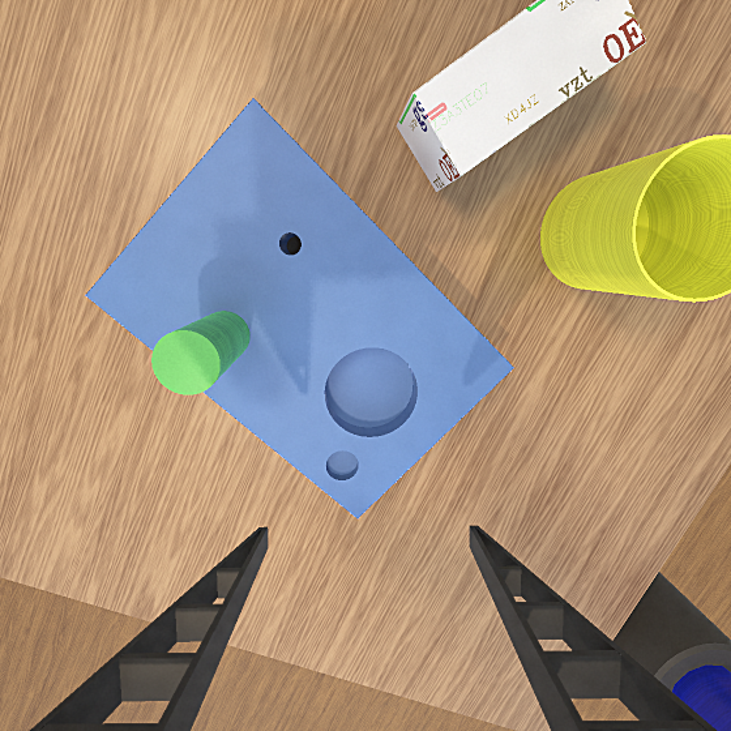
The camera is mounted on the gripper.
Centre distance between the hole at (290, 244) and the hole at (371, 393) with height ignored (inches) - 4 inches
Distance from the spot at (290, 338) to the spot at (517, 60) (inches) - 7 inches
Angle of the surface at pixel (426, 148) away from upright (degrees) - 0°
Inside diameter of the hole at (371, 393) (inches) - 2 inches
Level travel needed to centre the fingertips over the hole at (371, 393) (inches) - 1 inch
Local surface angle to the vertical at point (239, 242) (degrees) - 90°
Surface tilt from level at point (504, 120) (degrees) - 0°
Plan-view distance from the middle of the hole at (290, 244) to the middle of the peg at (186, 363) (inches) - 2 inches
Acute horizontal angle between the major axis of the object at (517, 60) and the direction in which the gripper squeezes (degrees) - 34°
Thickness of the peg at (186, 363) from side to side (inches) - 1 inch
